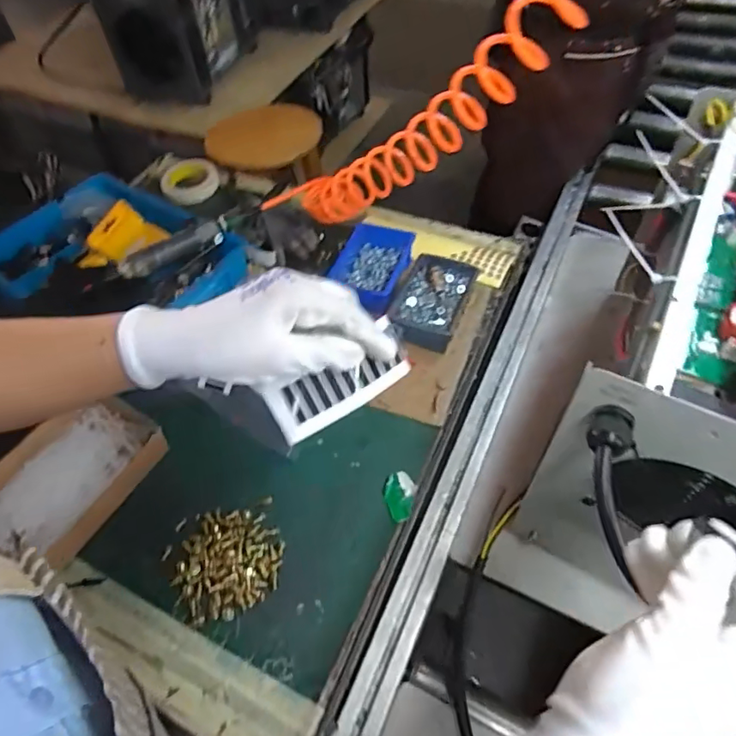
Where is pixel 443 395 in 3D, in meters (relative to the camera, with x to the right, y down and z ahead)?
(0.099, 0.035, 0.717)

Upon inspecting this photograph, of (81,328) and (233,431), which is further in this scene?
(233,431)

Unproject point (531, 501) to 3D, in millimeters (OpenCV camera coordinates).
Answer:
(180, 147, 617)

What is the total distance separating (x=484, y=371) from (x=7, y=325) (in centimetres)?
58.1

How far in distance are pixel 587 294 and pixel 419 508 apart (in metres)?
0.446

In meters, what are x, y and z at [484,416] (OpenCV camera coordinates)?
(0.153, 0.063, 0.725)

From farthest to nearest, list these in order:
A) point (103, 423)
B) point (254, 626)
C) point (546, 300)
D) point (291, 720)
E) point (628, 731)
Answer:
point (546, 300) > point (103, 423) > point (254, 626) > point (291, 720) > point (628, 731)

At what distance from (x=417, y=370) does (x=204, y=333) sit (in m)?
0.452

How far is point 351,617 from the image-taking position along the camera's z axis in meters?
0.568

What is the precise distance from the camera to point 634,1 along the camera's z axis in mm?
862

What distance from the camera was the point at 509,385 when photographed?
763 millimetres

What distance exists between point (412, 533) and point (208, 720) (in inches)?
10.60

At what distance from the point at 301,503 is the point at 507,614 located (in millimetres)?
251

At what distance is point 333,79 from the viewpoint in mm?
2161

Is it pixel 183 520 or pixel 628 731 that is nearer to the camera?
pixel 628 731

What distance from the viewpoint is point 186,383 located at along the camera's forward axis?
2.385 feet

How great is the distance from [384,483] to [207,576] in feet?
0.728

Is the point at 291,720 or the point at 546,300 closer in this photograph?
the point at 291,720

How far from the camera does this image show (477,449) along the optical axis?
2.285ft

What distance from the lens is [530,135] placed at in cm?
102.9

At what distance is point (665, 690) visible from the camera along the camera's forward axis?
0.257 m

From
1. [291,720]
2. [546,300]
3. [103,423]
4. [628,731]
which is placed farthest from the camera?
[546,300]

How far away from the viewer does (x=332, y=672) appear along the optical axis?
534 millimetres
